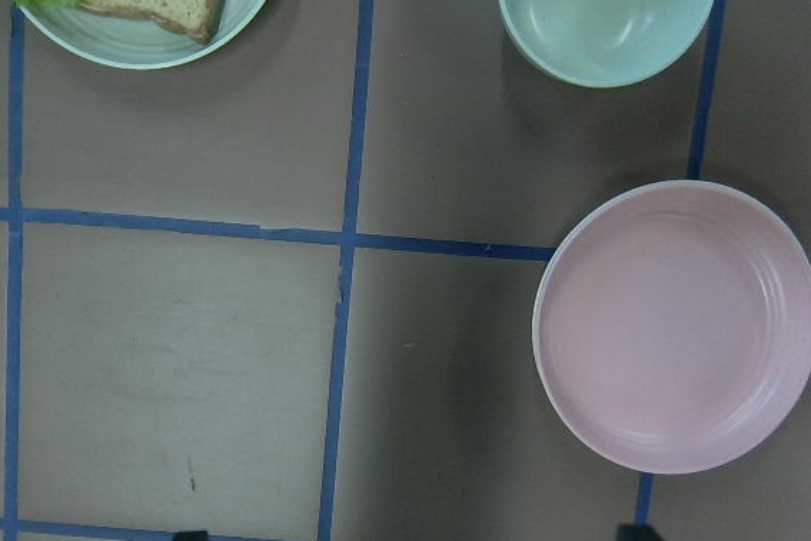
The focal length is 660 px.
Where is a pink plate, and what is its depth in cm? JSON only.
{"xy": [672, 322], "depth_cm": 48.7}
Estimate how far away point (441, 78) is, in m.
0.47
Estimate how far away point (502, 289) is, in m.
0.49
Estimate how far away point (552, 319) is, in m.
0.48
